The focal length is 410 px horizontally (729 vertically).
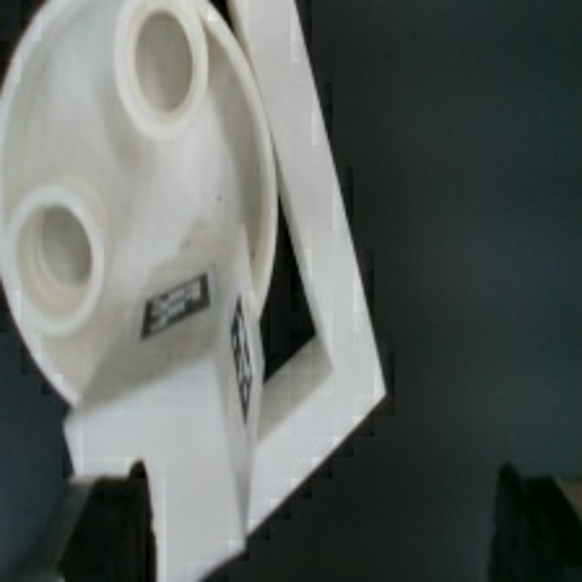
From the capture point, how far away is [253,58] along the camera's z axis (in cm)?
15.7

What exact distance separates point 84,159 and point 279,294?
91 mm

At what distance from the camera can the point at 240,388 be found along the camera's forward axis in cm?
12.9

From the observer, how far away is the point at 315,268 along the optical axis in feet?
0.58

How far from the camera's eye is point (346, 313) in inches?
7.18

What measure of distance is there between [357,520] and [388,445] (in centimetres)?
3.0

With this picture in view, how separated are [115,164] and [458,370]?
189 mm

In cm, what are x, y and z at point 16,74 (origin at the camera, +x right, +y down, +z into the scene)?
(-9.6, -4.1, 14.1)

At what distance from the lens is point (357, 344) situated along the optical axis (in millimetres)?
186

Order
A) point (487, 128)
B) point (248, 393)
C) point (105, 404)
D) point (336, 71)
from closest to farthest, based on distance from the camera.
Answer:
point (105, 404) < point (248, 393) < point (336, 71) < point (487, 128)

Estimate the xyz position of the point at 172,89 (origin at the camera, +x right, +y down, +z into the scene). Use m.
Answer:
(-0.051, -0.046, 0.172)

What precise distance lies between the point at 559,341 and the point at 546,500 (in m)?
0.21

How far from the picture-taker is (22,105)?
14.9cm

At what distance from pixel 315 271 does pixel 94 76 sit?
3.92 inches

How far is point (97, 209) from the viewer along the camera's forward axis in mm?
164

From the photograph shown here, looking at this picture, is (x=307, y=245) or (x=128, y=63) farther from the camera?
(x=307, y=245)

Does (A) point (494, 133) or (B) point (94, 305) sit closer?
(B) point (94, 305)

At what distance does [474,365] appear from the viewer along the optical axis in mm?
238

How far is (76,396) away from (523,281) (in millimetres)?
232

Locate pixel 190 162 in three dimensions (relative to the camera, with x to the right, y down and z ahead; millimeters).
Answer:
(-45, -30, 178)

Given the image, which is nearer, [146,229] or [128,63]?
[128,63]

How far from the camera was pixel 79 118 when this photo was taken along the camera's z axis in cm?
16.6

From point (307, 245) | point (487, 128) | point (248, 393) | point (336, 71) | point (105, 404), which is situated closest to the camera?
point (105, 404)
